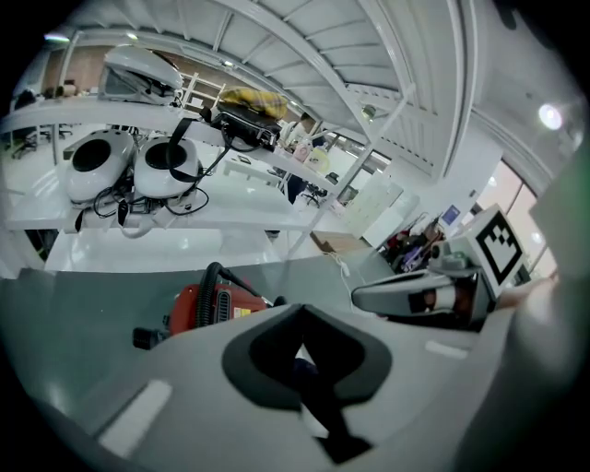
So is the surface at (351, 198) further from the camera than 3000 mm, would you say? Yes.
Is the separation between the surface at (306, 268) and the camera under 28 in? No.
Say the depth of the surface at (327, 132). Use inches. Depth: 39.3 in.
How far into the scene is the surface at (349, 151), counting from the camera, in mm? It's roughly 4191 mm from the lens.
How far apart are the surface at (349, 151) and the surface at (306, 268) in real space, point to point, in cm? I get 463.1 cm.
